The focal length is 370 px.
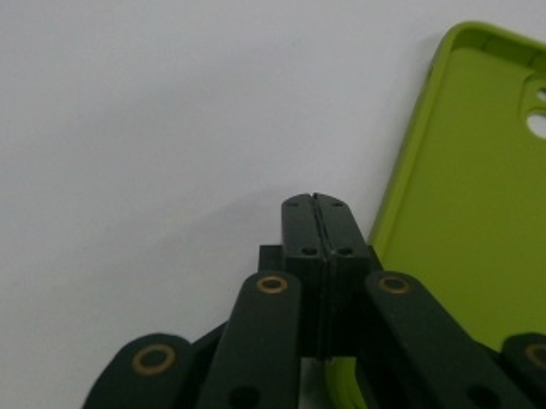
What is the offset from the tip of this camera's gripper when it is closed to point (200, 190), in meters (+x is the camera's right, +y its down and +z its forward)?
(-0.034, -0.012, 0.010)

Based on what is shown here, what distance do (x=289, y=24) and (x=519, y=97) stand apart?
0.10m

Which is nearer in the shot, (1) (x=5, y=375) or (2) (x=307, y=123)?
(1) (x=5, y=375)

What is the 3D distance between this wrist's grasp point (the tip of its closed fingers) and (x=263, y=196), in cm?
1.9

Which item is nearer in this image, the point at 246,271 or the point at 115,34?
the point at 246,271

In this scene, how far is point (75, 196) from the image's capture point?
0.12 meters

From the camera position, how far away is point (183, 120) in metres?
0.13

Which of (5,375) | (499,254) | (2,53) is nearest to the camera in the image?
(5,375)

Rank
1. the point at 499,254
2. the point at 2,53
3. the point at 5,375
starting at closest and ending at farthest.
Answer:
the point at 5,375 → the point at 499,254 → the point at 2,53

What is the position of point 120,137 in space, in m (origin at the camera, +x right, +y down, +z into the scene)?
(-0.054, -0.024, 0.130)

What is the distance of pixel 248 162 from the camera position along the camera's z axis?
12.9cm

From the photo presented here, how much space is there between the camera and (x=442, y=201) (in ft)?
0.41

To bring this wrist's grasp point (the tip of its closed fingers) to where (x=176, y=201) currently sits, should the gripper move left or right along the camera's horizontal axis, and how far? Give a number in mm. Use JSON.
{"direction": "left", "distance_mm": 41}

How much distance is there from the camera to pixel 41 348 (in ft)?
0.33

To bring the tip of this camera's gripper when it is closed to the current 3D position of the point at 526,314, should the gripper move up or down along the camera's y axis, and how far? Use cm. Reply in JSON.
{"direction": "down", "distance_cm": 2.6}

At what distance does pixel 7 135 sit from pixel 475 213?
0.16 m

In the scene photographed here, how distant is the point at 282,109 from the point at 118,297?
0.279ft

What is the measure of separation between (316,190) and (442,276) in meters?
0.05

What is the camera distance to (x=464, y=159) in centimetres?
13.3

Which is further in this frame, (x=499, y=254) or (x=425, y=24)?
(x=425, y=24)

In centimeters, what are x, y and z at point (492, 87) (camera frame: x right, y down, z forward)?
(8.8, -4.7, 14.7)

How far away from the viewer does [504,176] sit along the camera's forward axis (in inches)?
5.15

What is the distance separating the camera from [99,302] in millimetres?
107

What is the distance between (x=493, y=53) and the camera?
0.500ft

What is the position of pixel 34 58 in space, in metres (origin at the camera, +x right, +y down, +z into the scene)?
(-0.092, -0.057, 0.142)

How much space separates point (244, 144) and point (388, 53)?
7.4 cm
